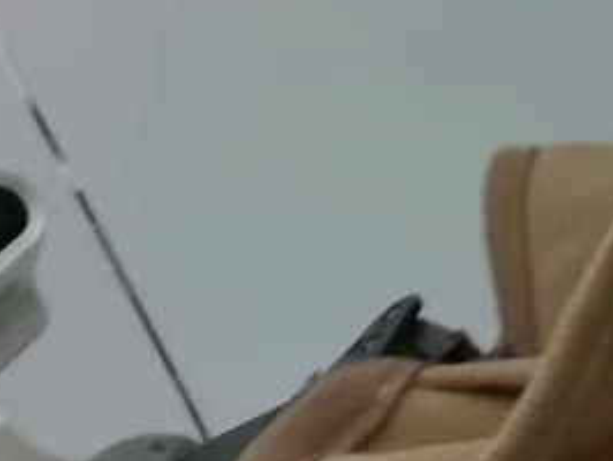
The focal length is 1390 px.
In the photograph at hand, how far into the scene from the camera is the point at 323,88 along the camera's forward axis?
0.876m

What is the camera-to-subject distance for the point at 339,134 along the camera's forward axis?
2.889ft

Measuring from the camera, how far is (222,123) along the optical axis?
2.833 ft

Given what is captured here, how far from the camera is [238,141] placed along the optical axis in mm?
867

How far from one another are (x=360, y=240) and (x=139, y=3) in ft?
0.660

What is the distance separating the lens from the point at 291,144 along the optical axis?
0.874m

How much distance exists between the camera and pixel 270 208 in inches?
34.43

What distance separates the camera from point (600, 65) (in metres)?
0.915

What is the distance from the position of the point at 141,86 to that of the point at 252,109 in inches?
2.70

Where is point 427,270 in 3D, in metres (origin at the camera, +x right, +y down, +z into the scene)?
(0.078, 0.026, 0.900)

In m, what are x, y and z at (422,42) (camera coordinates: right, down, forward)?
(0.074, -0.121, 0.888)

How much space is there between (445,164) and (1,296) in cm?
56.4

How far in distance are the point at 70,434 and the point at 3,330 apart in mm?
502

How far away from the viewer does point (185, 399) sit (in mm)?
873

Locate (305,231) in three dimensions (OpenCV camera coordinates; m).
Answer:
(-0.001, 0.001, 0.881)

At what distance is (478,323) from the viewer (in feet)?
2.987
